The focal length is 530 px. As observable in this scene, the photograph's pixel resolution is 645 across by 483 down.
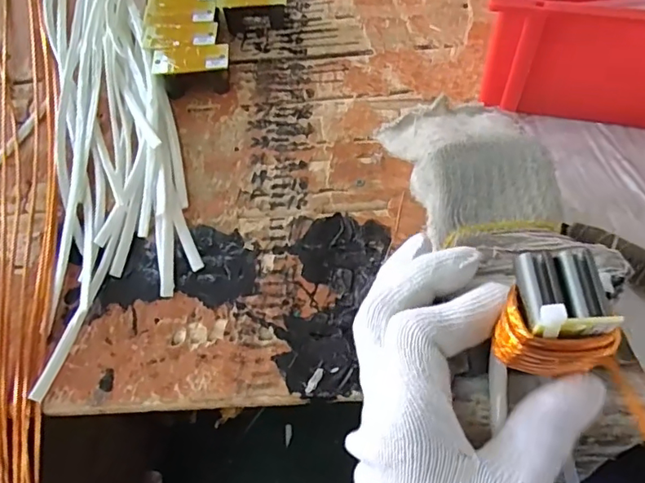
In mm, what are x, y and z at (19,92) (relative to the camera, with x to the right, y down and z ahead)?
(-308, -152, 544)

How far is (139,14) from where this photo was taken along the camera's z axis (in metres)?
0.562

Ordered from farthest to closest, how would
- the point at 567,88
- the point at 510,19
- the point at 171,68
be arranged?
the point at 171,68
the point at 567,88
the point at 510,19

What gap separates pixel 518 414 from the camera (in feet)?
0.739

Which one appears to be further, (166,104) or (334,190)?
(166,104)

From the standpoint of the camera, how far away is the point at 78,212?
17.84 inches

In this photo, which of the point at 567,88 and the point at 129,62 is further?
the point at 129,62

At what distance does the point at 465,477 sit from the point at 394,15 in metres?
0.487

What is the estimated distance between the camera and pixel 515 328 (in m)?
0.210

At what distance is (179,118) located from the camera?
19.99 inches

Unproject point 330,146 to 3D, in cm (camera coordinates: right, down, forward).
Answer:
(0.8, -8.6, 48.1)

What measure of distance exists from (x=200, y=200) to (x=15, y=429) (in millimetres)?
221

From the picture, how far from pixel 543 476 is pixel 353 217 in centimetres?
26.3

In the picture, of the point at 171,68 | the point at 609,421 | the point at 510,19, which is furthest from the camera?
the point at 171,68

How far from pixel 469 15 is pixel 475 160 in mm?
308

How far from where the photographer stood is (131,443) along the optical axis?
2.819ft

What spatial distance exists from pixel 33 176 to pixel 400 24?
0.388m

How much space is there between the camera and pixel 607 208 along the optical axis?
1.393 ft

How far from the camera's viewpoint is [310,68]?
0.534m

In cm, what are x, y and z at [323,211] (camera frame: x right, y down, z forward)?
(0.1, -2.5, 44.8)

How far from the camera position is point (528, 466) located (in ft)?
0.695

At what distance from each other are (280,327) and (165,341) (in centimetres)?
8.8
